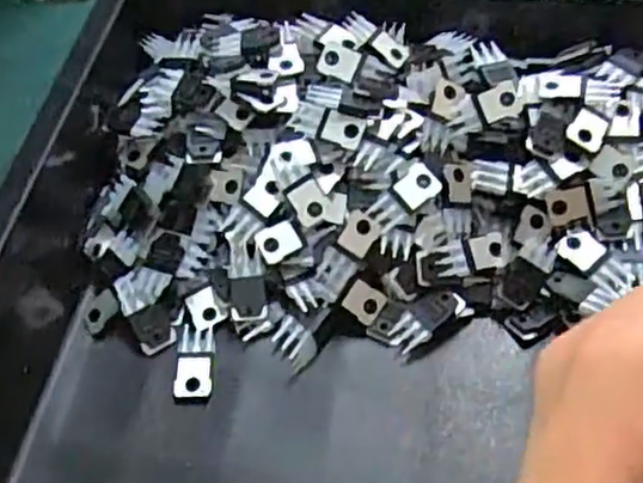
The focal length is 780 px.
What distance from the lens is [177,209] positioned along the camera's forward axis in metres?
0.359

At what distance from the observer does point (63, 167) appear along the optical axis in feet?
1.220

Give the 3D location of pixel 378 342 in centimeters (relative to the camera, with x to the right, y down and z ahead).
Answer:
(2.5, 4.4, 34.6)

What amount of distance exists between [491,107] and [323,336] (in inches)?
5.02

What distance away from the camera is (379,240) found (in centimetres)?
34.5

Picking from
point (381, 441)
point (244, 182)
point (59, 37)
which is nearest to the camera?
point (381, 441)

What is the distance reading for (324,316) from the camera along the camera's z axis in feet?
1.118

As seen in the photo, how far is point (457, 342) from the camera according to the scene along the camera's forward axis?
1.137 ft

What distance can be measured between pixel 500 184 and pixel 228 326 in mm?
138

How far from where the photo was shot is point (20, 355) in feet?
1.145

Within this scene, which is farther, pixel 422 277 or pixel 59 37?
pixel 59 37

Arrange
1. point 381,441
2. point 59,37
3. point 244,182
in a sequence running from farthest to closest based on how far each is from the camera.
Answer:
point 59,37 > point 244,182 > point 381,441

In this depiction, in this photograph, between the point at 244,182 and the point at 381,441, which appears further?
the point at 244,182

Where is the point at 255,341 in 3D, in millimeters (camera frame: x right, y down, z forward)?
(-29, 44, 349)

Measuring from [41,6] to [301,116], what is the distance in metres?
0.268

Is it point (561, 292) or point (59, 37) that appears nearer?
point (561, 292)

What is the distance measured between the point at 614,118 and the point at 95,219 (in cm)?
24.5

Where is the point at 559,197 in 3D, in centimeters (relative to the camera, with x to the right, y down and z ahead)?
(10.5, -1.9, 34.2)

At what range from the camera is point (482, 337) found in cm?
34.7

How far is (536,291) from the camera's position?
344 mm

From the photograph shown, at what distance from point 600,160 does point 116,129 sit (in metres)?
0.224

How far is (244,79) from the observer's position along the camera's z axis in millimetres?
344

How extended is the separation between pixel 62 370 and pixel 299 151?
0.144 m
